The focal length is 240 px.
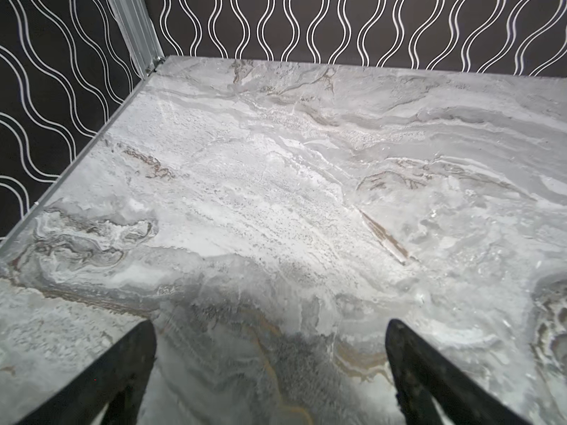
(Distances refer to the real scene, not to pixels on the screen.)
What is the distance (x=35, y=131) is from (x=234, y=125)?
0.22 meters

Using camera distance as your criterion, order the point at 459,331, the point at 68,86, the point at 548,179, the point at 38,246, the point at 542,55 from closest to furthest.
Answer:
the point at 459,331 < the point at 38,246 < the point at 548,179 < the point at 68,86 < the point at 542,55

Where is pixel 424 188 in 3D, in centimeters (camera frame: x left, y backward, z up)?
(-13.4, -23.1, 2.2)

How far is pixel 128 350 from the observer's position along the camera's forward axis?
0.257 feet

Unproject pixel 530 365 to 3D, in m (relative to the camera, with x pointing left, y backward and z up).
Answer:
(-0.147, -0.150, -0.085)

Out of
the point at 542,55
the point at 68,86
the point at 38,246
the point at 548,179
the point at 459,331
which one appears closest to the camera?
the point at 459,331

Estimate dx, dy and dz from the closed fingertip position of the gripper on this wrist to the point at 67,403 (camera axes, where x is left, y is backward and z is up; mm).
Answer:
(49, 38, 4)

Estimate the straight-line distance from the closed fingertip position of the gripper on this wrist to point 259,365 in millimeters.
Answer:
62

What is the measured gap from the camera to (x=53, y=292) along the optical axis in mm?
163

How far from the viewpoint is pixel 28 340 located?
0.476 ft

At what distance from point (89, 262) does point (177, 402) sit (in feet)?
0.38

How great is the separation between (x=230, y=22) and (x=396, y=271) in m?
0.43

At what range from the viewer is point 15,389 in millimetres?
131

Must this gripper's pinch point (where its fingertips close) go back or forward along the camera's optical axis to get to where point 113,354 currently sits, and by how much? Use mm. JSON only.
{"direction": "back", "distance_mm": 22}

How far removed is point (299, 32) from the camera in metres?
0.39

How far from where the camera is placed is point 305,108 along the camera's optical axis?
0.31 metres

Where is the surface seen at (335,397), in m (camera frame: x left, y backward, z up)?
(-0.029, -0.137, -0.096)

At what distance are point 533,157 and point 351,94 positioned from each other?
0.21 meters

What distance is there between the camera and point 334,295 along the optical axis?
0.554 ft

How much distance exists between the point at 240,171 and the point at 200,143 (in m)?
0.06

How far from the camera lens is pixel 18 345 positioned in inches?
5.65

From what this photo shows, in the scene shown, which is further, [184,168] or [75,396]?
[184,168]

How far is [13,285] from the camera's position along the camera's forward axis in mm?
164

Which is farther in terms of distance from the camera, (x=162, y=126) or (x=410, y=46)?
(x=410, y=46)

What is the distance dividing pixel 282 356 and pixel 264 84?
0.32 m

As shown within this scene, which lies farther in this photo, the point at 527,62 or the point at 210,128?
the point at 527,62

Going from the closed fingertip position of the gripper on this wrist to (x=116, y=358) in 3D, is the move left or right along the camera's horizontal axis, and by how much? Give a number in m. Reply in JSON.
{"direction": "left", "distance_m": 0.047}
